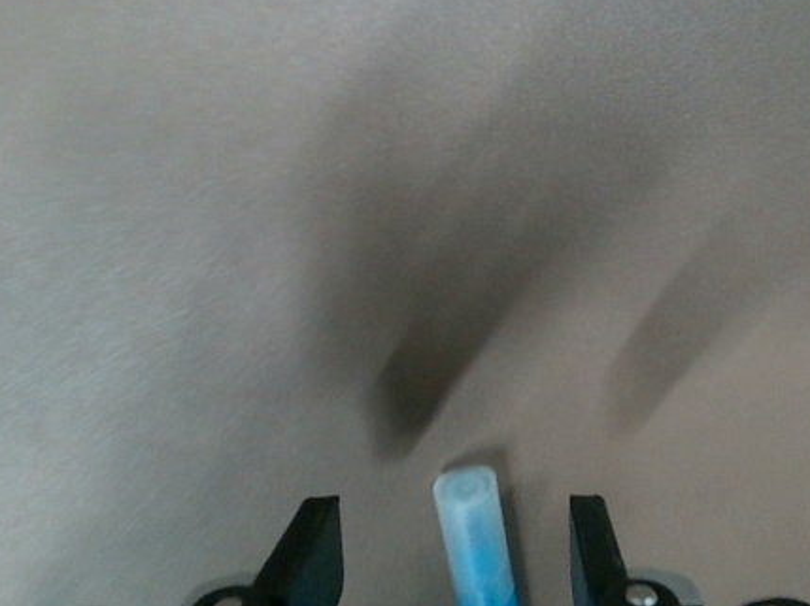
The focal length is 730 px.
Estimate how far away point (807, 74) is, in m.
0.16
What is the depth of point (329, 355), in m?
0.17
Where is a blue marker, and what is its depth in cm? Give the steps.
Location: (482, 595)
Edge pixels: (456, 598), (516, 587)
Span in pixels = sqrt((516 - 456)**2 + (598 - 587)**2) = 61 px
Actual span ~ 1.5 cm
Depth = focal length * actual span / span in pixels = 730 * 1.5 / 61 = 18.0 cm
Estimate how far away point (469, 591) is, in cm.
18.2
